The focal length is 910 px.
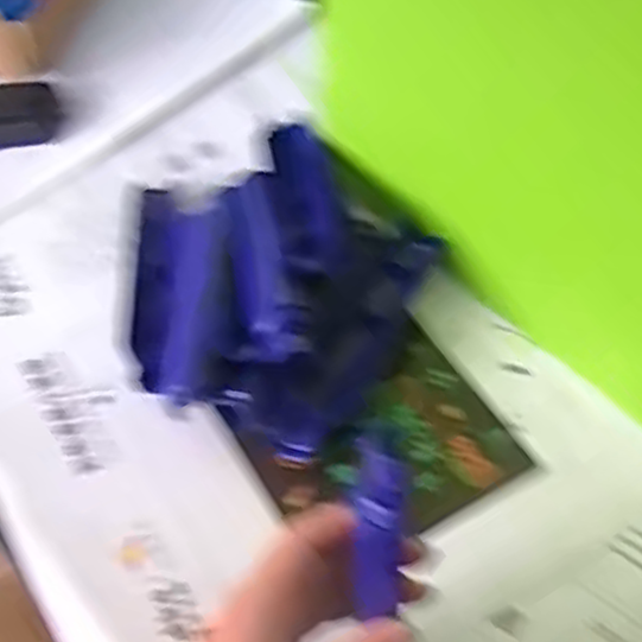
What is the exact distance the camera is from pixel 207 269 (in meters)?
0.56

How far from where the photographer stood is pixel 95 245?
636 mm

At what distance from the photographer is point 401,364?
0.55 metres

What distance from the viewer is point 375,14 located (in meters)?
0.58

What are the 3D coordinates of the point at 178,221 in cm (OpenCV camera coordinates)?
(-9.2, -6.4, 60.5)

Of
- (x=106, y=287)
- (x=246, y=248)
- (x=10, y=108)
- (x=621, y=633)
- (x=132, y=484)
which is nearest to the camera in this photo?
(x=621, y=633)

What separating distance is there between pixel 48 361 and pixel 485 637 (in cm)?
31.3

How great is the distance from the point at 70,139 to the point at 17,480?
0.29 m

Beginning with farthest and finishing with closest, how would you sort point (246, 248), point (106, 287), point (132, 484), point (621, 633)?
1. point (106, 287)
2. point (246, 248)
3. point (132, 484)
4. point (621, 633)

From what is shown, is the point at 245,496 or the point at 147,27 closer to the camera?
the point at 245,496

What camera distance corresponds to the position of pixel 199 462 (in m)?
0.49

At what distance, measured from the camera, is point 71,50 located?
2.412ft

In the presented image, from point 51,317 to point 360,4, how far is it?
27.7 centimetres

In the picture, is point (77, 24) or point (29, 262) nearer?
point (29, 262)

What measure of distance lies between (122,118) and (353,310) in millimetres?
272

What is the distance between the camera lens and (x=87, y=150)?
696 millimetres

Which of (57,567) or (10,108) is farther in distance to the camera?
(10,108)

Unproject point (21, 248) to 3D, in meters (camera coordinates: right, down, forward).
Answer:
(-0.204, -0.048, 0.637)

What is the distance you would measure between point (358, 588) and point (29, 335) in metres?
0.31

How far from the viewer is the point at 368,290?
21.41 inches

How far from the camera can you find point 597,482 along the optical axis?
1.654 feet

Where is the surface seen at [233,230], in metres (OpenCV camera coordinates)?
(-0.054, -0.054, 0.568)

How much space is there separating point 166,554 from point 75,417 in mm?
110
